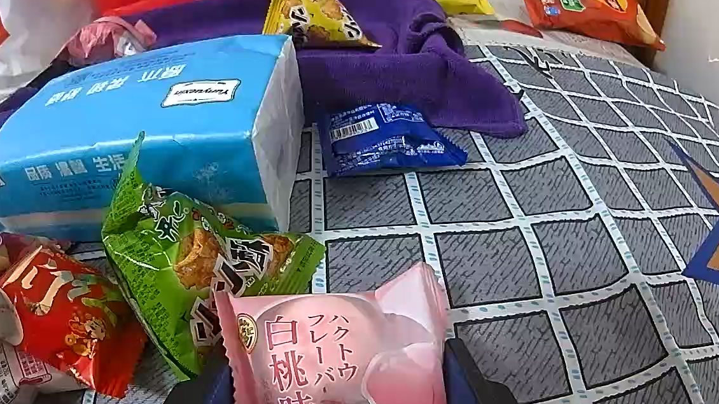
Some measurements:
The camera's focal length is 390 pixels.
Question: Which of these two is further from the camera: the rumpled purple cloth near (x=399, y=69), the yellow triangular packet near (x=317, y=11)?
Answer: The yellow triangular packet

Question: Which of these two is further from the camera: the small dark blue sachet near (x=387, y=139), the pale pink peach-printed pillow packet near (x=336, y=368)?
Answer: The small dark blue sachet

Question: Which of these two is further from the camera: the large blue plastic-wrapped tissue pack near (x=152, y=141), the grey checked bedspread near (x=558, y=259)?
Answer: The grey checked bedspread

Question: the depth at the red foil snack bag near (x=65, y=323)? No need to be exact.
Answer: 10 centimetres

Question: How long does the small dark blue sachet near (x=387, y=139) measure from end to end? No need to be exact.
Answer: 6 centimetres

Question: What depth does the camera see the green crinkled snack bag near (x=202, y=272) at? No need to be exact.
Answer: 11 centimetres

